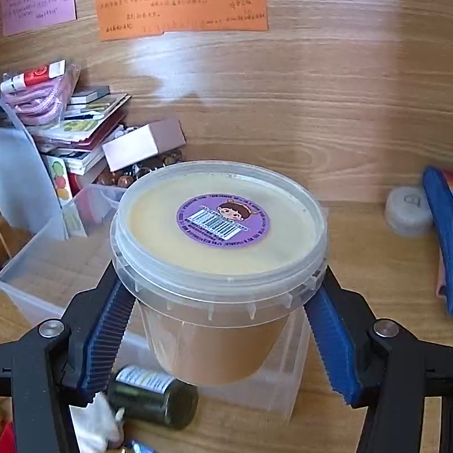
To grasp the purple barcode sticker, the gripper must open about 0.028 metres.
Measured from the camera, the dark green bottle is 0.189 metres away.
